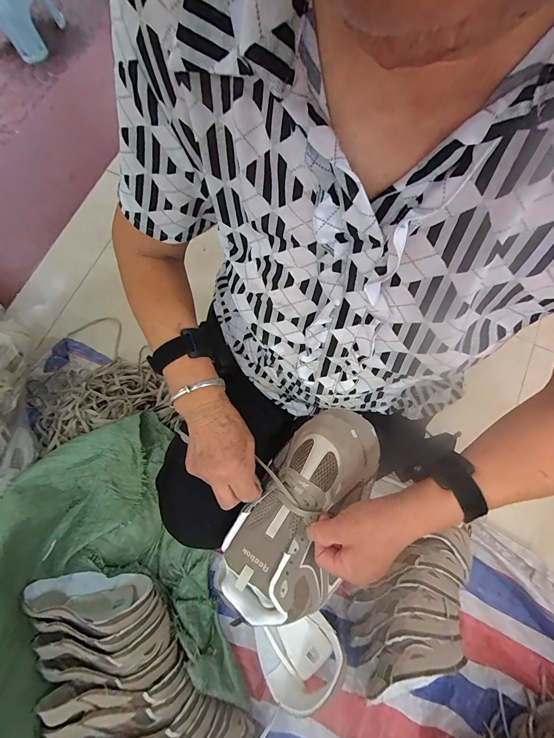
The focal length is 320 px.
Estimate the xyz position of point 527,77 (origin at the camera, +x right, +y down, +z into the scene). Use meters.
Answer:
(0.099, -0.116, 0.128)

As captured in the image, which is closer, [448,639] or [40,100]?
[448,639]

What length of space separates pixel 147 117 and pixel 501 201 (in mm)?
223

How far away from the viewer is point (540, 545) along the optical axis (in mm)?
755

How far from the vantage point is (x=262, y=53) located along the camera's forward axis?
0.461ft

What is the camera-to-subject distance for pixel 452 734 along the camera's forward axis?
0.656 m

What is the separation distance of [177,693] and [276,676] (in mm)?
194

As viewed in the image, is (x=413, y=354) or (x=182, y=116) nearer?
(x=182, y=116)

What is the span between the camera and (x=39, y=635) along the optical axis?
613mm

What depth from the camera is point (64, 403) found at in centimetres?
76.7

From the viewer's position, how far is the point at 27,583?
0.635m

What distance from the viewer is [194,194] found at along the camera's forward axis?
0.268 metres

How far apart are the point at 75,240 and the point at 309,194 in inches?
41.53

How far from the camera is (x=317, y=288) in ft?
0.843

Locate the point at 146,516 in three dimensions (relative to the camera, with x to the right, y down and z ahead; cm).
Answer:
(-28.5, 32.3, 70.3)

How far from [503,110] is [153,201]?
0.250m

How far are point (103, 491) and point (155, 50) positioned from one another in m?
0.729

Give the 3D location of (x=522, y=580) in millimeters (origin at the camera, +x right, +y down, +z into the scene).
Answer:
(546, 471, 716)

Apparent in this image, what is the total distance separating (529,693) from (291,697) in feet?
1.633

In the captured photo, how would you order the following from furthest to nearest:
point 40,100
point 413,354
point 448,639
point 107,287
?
1. point 40,100
2. point 107,287
3. point 448,639
4. point 413,354

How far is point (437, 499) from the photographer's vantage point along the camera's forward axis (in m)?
0.290

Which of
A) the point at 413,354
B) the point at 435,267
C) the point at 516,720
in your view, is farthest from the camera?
the point at 516,720

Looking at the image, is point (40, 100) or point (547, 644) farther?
point (40, 100)
